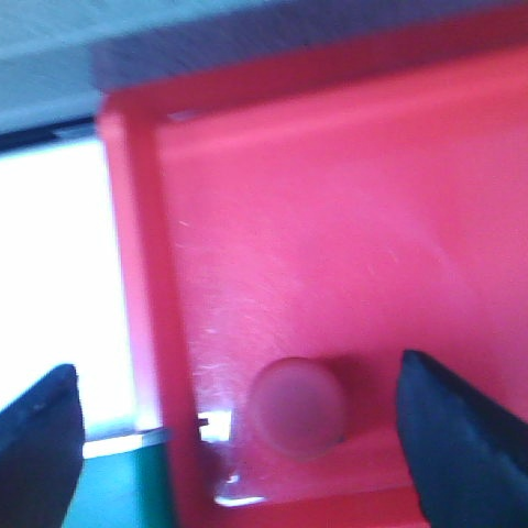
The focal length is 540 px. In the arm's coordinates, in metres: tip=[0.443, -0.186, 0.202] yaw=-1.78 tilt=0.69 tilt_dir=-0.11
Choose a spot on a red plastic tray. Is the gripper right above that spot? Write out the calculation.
Red plastic tray: pixel (341, 224)
Where the gripper would land: (269, 415)
Error right in the picture ≈ 0.041 m
Error up in the picture ≈ 0.104 m
Picture right, in the arm's axes = (cos(yaw), sin(yaw)) = (cos(-1.78), sin(-1.78)) = (-0.208, -0.978)
Picture up, in the arm's axes = (-sin(yaw), cos(yaw)) = (0.978, -0.208)
Move = error right * picture right + error up * picture up = 0.041 * (-0.208, -0.978) + 0.104 * (0.978, -0.208) = (0.093, -0.062) m
New position = tip + move = (0.443, -0.186) + (0.093, -0.062) = (0.536, -0.248) m
Length of the move = sqrt(0.093^2 + (-0.062)^2) = 0.112 m
Lined up (within 0.02 m)? 0.112 >= 0.02, so no
